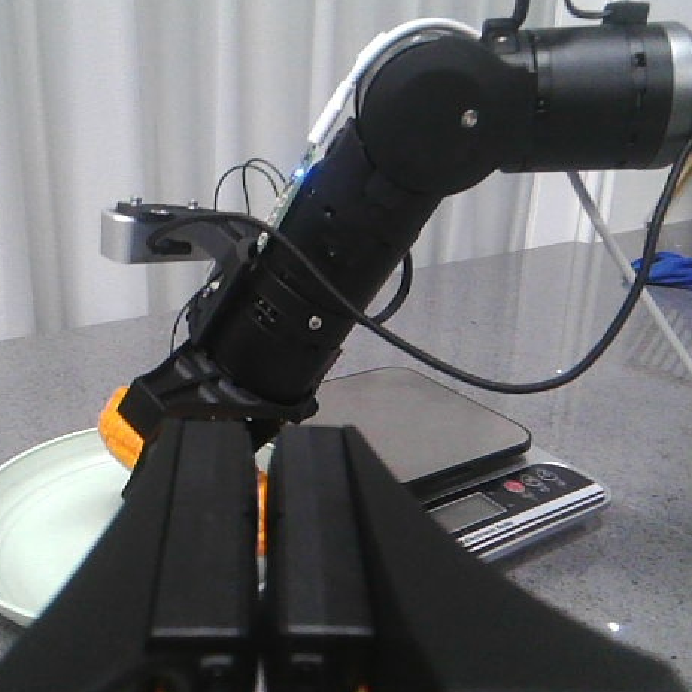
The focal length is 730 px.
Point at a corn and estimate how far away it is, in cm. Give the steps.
Position in the image: (117, 427)
Edge pixels: (109, 397), (132, 471)
Span in the image = √((132 − 109)² + (471 − 397)²) = 77 px
True span ≈ 4.1 cm
Depth = focal length × true span ÷ span in the image = 730 × 4.1 ÷ 77 = 38.9 cm
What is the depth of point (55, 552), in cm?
40.4
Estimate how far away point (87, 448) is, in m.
0.487
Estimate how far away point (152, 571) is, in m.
0.078
